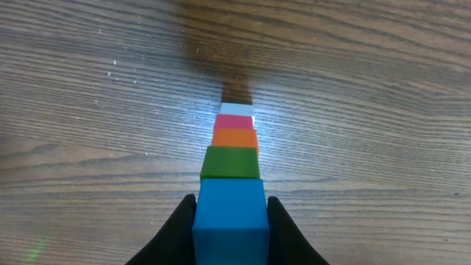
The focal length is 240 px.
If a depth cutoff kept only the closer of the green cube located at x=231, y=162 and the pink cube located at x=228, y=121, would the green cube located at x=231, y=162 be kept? yes
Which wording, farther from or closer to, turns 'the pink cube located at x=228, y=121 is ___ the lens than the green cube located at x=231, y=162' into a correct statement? farther from
